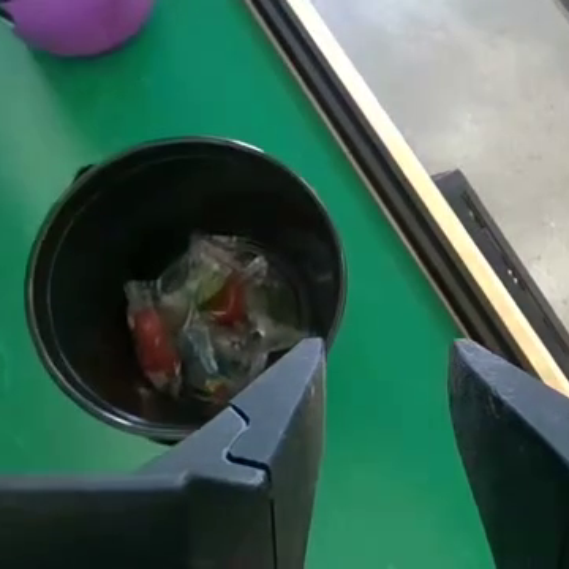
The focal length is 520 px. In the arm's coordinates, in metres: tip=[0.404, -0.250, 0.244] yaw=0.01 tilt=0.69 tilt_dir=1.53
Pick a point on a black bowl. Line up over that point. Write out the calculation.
Black bowl: pixel (182, 187)
Spot straight below the gripper: (349, 427)
Gap right in the image ≈ -0.098 m
Gap up in the image ≈ 0.124 m
Image right, in the arm's axes = (cos(yaw), sin(yaw)) = (cos(0.01), sin(0.01)) = (1.000, 0.010)
Image up, in the arm's axes = (-sin(yaw), cos(yaw)) = (-0.010, 1.000)
Move = gap right · image right + gap up · image up = -0.098 · (1.000, 0.010) + 0.124 · (-0.010, 1.000) = (-0.099, 0.123) m
Goal = tip + move = (0.404, -0.250) + (-0.099, 0.123) = (0.305, -0.127) m
Distance to move = √((-0.099)² + 0.123²) = 0.158 m
Lined up already (within 0.02 m)? 0.158 ≥ 0.02, so no
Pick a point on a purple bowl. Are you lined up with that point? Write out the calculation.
Purple bowl: pixel (73, 29)
Spot straight below the gripper: (349, 427)
Gap right in the image ≈ -0.192 m
Gap up in the image ≈ 0.257 m
Image right, in the arm's axes = (cos(yaw), sin(yaw)) = (cos(0.01), sin(0.01)) = (1.000, 0.010)
Image up, in the arm's axes = (-sin(yaw), cos(yaw)) = (-0.010, 1.000)
Move = gap right · image right + gap up · image up = -0.192 · (1.000, 0.010) + 0.257 · (-0.010, 1.000) = (-0.195, 0.255) m
Goal = tip + move = (0.404, -0.250) + (-0.195, 0.255) = (0.209, 0.005) m
Distance to move = √((-0.195)² + 0.255²) = 0.321 m
Lined up (within 0.02 m)? 0.321 ≥ 0.02, so no
